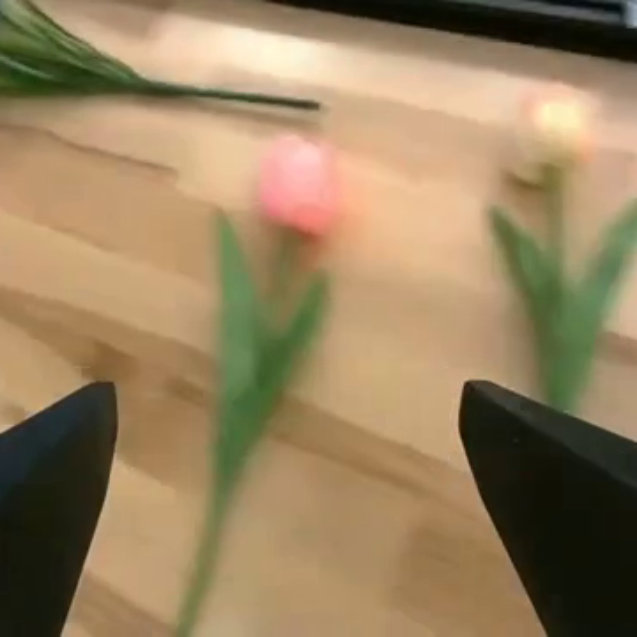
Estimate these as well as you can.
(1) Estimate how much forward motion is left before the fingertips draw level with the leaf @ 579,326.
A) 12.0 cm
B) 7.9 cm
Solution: A
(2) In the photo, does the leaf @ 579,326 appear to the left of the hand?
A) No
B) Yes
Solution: A
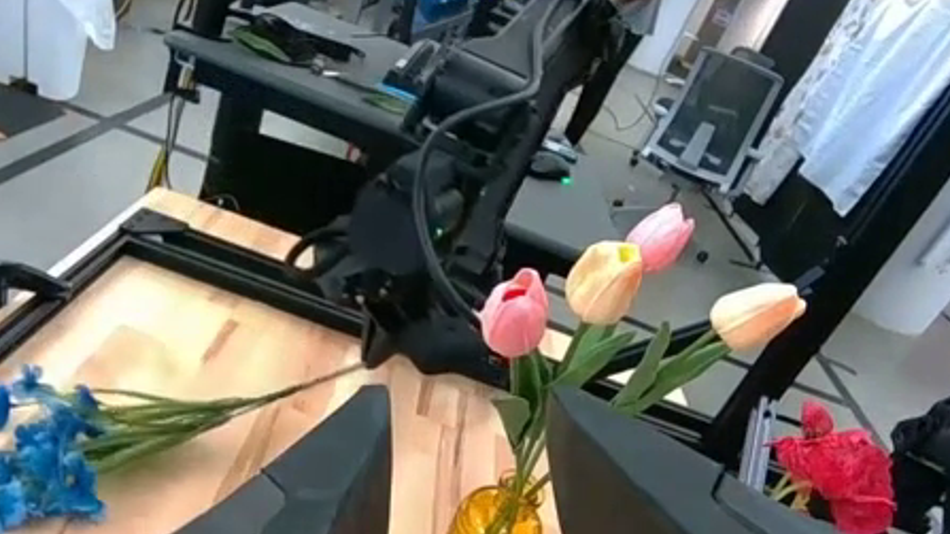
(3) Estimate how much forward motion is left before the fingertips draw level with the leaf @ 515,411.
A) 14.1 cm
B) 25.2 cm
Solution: B
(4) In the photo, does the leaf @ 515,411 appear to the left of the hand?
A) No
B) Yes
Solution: A
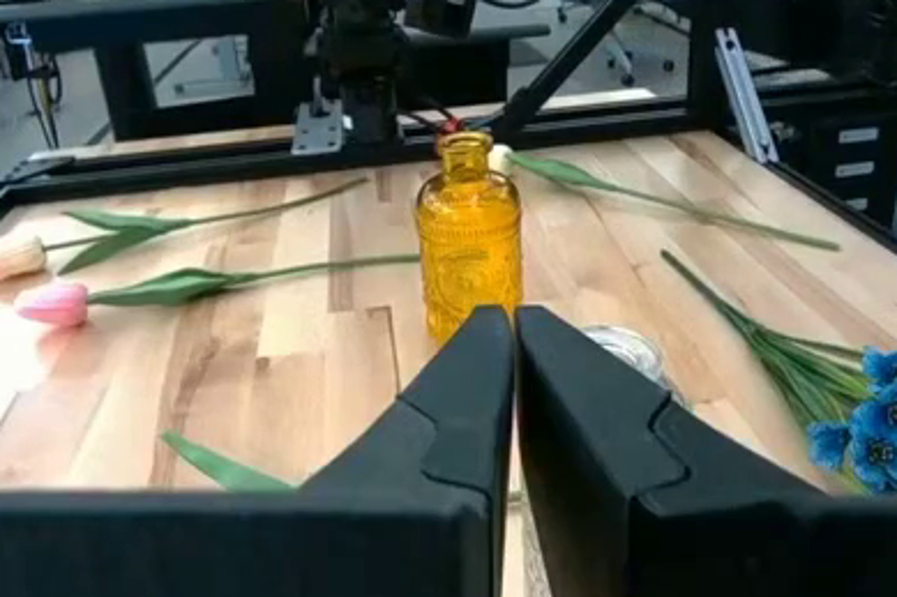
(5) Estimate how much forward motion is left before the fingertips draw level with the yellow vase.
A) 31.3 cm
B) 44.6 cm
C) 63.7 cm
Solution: A
